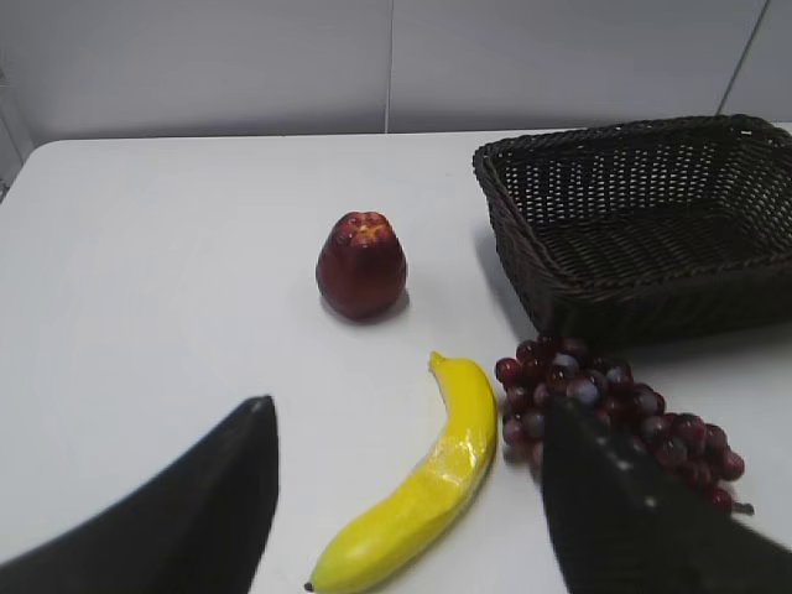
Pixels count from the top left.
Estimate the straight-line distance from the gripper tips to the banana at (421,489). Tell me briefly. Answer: Around 26.2 cm to the banana at (421,489).
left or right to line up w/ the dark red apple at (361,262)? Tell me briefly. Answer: left
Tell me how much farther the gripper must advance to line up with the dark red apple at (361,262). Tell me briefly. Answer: Around 33.2 cm forward.
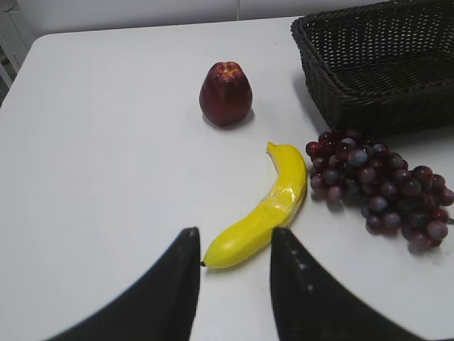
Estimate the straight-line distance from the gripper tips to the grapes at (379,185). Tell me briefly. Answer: Around 28.8 cm to the grapes at (379,185).
